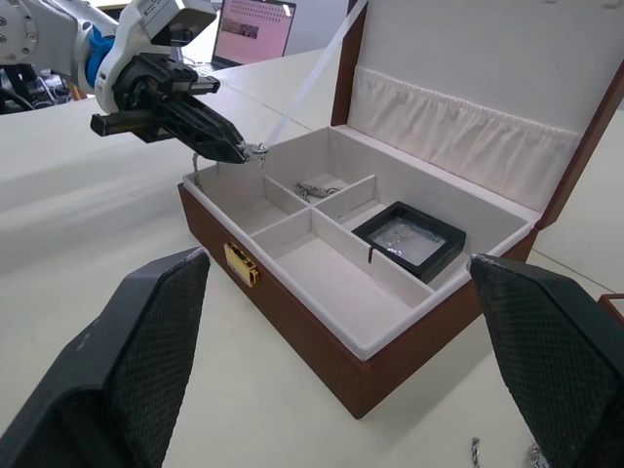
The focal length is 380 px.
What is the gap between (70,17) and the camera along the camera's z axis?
28.9 centimetres

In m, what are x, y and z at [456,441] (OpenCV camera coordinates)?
(0.079, 0.111, 0.203)

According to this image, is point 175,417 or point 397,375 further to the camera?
point 397,375

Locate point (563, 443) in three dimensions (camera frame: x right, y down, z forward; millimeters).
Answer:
(46, 38, 68)

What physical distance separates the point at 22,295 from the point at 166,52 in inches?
8.59

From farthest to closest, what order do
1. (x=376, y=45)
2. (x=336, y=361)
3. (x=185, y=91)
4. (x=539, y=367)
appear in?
(x=376, y=45), (x=185, y=91), (x=336, y=361), (x=539, y=367)

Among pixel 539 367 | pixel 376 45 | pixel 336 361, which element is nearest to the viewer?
pixel 539 367

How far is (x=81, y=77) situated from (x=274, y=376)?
278mm

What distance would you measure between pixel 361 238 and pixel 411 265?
4.8 centimetres

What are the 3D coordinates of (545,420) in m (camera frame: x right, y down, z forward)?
(0.045, 0.036, 0.072)

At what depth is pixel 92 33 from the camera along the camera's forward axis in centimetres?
29.0

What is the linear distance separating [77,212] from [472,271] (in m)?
0.395

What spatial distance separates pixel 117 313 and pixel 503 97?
29.5cm

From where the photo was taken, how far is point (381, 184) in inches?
14.06

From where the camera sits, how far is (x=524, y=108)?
266mm

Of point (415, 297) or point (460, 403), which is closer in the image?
point (460, 403)

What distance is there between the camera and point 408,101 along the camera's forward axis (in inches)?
13.23

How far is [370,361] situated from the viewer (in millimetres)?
187

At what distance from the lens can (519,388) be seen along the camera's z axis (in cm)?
8.1

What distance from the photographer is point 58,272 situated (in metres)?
0.312

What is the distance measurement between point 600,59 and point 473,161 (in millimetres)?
101

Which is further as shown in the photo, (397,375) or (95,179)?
(95,179)

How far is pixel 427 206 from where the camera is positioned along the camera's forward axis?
324 mm
